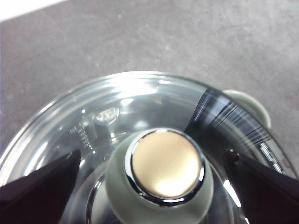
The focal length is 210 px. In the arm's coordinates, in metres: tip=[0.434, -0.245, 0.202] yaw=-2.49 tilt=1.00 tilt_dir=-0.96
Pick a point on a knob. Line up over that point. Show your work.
Knob: pixel (165, 166)
Where the gripper would land: (152, 154)
Gap right in the image ≈ 0.006 m
Gap up in the image ≈ -0.010 m
Image right, in the arm's axes = (cos(yaw), sin(yaw)) = (cos(-2.49), sin(-2.49)) = (-0.795, -0.606)
Image up, in the arm's axes = (-sin(yaw), cos(yaw)) = (0.606, -0.795)
Move = gap right × image right + gap up × image up = 0.006 × (-0.795, -0.606) + (-0.010) × (0.606, -0.795) = (-0.011, 0.004) m
New position = tip + move = (0.434, -0.245) + (-0.011, 0.004) = (0.423, -0.241) m
Distance to move = √((-0.011)² + 0.004²) = 0.012 m
Lined up to begin with (within 0.02 m)? 0.012 < 0.02, so yes
